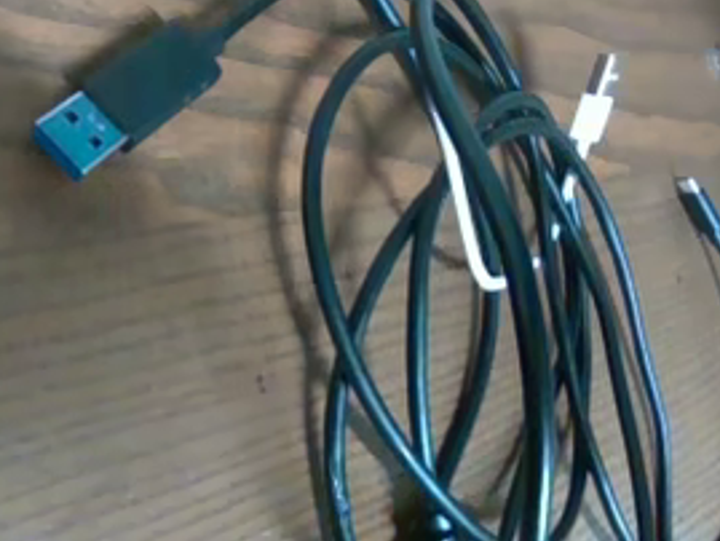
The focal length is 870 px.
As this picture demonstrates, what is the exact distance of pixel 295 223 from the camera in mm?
202

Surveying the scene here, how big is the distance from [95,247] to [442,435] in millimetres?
109

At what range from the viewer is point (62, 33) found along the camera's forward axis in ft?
0.544

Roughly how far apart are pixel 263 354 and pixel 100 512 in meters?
0.051

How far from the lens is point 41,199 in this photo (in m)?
0.156

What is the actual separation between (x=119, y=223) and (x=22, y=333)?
30 millimetres

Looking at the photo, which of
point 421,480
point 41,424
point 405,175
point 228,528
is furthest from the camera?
point 405,175

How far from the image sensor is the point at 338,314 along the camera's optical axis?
19.0cm

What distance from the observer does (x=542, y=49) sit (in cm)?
30.0

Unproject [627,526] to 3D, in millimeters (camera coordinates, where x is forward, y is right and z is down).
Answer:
(284, 87, 84)

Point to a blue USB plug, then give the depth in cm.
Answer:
(108,103), 16.4 cm

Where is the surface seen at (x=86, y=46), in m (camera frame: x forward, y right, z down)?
(0.169, -0.053, -0.043)

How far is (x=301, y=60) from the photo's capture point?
21.3cm

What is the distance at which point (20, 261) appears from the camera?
0.151 meters

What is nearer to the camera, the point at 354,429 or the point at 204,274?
the point at 204,274

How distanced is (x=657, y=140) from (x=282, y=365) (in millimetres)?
226

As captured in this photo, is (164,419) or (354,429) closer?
(164,419)

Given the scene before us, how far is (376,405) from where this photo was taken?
0.624 ft
